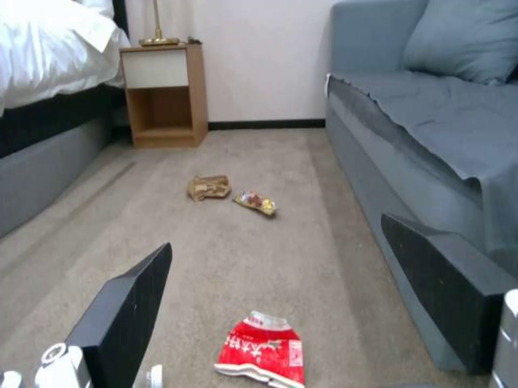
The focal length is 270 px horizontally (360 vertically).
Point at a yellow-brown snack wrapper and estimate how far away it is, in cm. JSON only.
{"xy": [256, 201], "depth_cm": 98.2}
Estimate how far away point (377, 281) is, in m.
0.667
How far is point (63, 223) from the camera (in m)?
0.938
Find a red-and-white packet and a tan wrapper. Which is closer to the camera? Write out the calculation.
Red-and-white packet: pixel (261, 348), depth ≈ 50.9 cm
Tan wrapper: pixel (209, 186), depth ≈ 104.8 cm
Depths: 50.9 < 104.8
Closer: red-and-white packet
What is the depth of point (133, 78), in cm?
147.8
